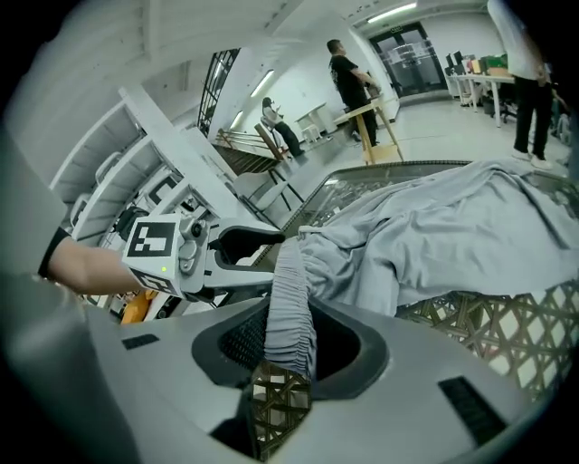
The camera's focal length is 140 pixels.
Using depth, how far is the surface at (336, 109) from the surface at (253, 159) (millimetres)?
2863 millimetres
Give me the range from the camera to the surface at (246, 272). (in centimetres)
15.5 centimetres
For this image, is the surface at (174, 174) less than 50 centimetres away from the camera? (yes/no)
no
